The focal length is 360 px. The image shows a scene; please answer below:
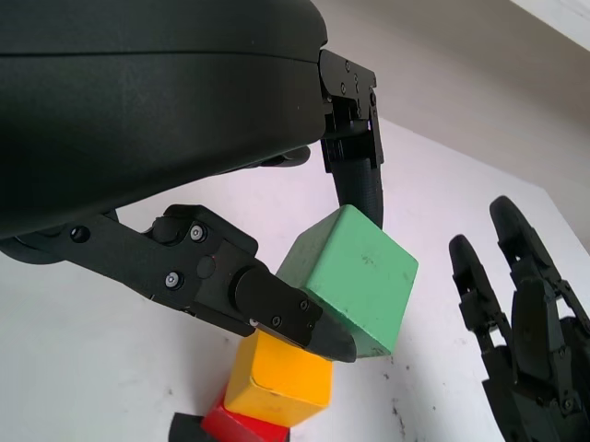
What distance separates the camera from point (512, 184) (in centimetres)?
63.1

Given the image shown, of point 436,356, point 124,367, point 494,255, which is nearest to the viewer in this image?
point 124,367

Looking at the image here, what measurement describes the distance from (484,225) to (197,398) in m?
0.447

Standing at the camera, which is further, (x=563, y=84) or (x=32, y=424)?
(x=563, y=84)

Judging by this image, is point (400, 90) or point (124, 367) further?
point (400, 90)

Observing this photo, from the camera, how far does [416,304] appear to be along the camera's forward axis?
0.394m

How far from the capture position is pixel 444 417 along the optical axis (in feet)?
1.075

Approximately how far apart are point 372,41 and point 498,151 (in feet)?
1.065

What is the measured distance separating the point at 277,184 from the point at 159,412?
0.794 feet

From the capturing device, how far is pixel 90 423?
0.220 m

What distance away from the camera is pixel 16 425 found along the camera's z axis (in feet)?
0.675

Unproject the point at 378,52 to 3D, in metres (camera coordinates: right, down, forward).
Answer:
(0.133, -0.262, 0.567)

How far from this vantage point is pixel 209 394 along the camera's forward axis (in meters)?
0.257

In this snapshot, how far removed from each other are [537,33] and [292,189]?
1.521ft

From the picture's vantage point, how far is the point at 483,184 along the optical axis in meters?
0.580

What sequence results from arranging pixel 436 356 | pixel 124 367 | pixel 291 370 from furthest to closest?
1. pixel 436 356
2. pixel 124 367
3. pixel 291 370

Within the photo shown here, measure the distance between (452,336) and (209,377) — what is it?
265 mm

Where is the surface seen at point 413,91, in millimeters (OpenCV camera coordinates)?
(200, -212, 604)

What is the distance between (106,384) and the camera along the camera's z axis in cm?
23.5

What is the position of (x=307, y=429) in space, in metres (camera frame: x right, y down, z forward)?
(0.010, 0.161, 0.273)

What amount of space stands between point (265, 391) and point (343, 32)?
0.530 m

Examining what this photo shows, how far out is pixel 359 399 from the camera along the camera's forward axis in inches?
12.03
